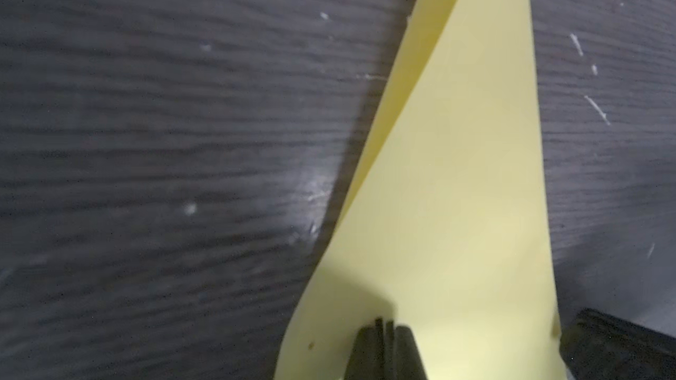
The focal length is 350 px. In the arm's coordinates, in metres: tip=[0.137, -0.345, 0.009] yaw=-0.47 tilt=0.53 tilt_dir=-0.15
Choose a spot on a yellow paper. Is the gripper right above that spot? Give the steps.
Yellow paper: at (458, 173)
Where the gripper would land: (371, 353)
Gap right in the picture: about 0.022 m
Gap up in the picture: about 0.046 m
Picture right, in the arm's axes = (cos(yaw), sin(yaw)) = (cos(-0.47), sin(-0.47)) = (0.892, -0.453)
Picture up, in the arm's axes = (-sin(yaw), cos(yaw)) = (0.453, 0.892)
Move = gap right * picture right + gap up * picture up = 0.022 * (0.892, -0.453) + 0.046 * (0.453, 0.892) = (0.040, 0.031) m
Goal = tip + move = (0.137, -0.345) + (0.040, 0.031) = (0.177, -0.314) m
Distance to move = sqrt(0.040^2 + 0.031^2) = 0.051 m
Lined up (within 0.02 m)? 0.051 >= 0.02, so no
